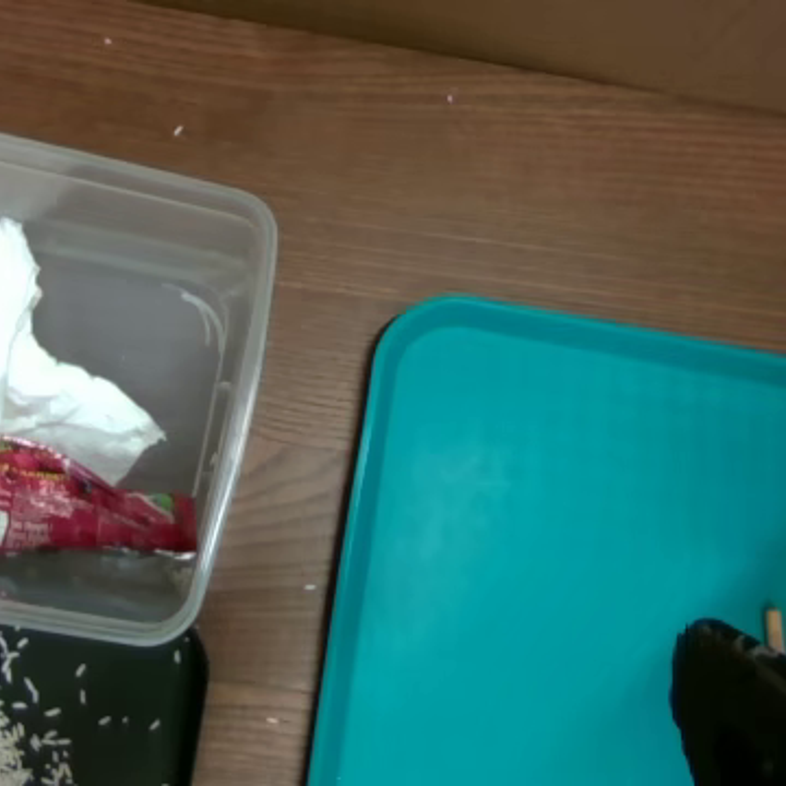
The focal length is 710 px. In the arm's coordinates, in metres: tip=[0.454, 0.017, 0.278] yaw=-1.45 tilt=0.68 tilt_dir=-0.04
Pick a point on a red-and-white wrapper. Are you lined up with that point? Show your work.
Red-and-white wrapper: at (3, 498)
Going straight down, the gripper lands at: (266, 572)
Error right in the picture: about -0.123 m
Error up in the picture: about 0.033 m
Picture right, in the arm's axes = (cos(yaw), sin(yaw)) = (cos(-1.45), sin(-1.45)) = (0.121, -0.993)
Picture up, in the arm's axes = (-sin(yaw), cos(yaw)) = (0.993, 0.121)
Move = error right * picture right + error up * picture up = -0.123 * (0.121, -0.993) + 0.033 * (0.993, 0.121) = (0.018, 0.126) m
New position = tip + move = (0.454, 0.017) + (0.018, 0.126) = (0.472, 0.143) m
Length of the move = sqrt(0.018^2 + 0.126^2) = 0.127 m
Lined up (within 0.02 m)? 0.127 >= 0.02, so no
